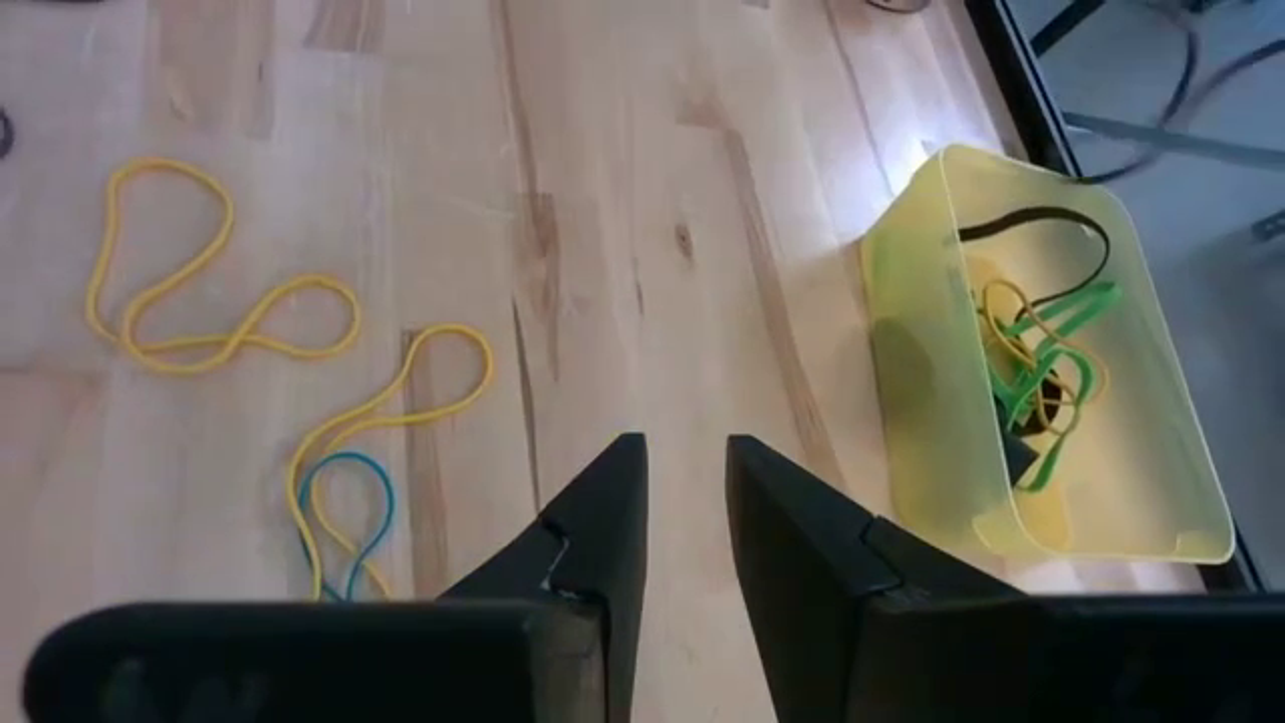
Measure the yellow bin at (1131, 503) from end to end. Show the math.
Physical span: about 18.8 cm
Endpoints: (1015, 162), (1068, 552)
Apparent span = sqrt((1068 - 1015)^2 + (552 - 162)^2) = 394 px
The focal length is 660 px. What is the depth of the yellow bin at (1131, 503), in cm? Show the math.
Depth = focal length * physical span / apparent span = 660 * 18.8 / 394 = 31.5 cm
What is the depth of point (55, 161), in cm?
22.1
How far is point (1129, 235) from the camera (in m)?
0.327
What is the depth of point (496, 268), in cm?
26.7
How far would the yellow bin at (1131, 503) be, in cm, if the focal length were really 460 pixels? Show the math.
Depth = focal length * physical span / apparent span = 460 * 18.8 / 394 = 21.9 cm
